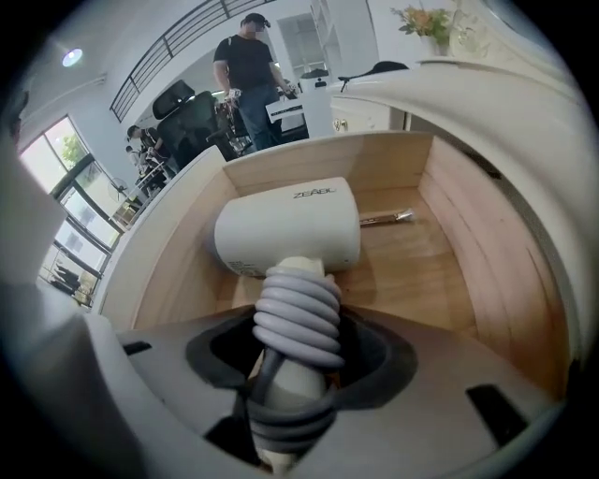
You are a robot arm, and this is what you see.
How far back from the lens is the hair dryer @ (x=290, y=230), in inches? Digits only.
Answer: 3.7
Please report the distance between the lens and point (x=338, y=296). Use inches. Digits only.
Answer: 3.2
Depth estimate for the open drawer @ (x=178, y=258), please. Use inches. Digits only.
Answer: 4.0
Say which is nearer to the lens: point (x=329, y=243) or point (x=378, y=157).
Answer: point (x=329, y=243)
Work out how far point (x=379, y=314) is from the camera's viewpoint. Use inches. Digits only.
Answer: 2.7
Determine whether point (x=288, y=206) or point (x=281, y=316) is closer to the camera.
Answer: point (x=281, y=316)
